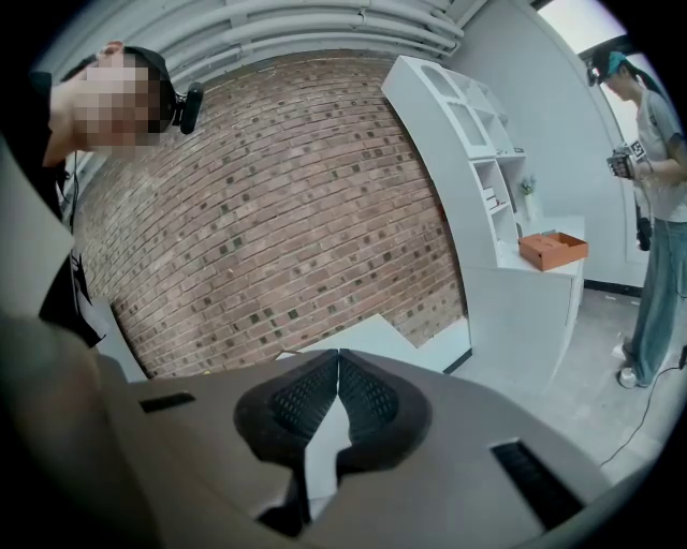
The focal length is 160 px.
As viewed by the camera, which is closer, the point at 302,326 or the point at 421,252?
the point at 302,326

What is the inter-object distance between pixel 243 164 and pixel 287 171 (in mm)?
230

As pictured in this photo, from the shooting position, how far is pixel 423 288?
0.876 metres

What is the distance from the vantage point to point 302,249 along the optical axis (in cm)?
73.0

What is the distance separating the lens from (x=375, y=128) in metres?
0.739

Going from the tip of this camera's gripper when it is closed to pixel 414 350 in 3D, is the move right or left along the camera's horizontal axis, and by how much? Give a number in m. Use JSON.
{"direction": "right", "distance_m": 0.238}

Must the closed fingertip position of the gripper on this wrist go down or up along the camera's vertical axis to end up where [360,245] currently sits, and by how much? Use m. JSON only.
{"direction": "up", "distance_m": 0.179}

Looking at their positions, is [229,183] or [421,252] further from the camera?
[421,252]

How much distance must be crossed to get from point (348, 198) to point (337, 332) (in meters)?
0.657

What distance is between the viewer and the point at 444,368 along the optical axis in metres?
0.907

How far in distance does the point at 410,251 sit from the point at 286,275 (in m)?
0.654

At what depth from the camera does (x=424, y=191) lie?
2.711 feet

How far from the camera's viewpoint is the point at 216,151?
1.968ft

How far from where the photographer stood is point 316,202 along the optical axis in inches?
28.41

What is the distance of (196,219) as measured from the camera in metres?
0.623

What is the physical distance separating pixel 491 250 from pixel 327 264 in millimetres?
792

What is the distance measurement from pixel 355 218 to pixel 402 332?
691 mm

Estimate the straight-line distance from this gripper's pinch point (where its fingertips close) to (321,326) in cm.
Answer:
71.5

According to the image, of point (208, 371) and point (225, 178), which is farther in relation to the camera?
point (208, 371)

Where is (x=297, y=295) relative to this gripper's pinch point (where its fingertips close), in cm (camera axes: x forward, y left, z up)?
(63.8, 19.7, -6.4)

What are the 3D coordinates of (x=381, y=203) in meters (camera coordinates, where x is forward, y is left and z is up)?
(0.783, -0.208, 0.347)

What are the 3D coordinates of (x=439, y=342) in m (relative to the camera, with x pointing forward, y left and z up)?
(0.933, -0.657, -0.481)

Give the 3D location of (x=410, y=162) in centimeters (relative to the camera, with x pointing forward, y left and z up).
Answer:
(79.6, -40.3, 63.0)

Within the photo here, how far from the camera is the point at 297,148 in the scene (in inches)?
26.71

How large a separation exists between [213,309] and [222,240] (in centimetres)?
34.6
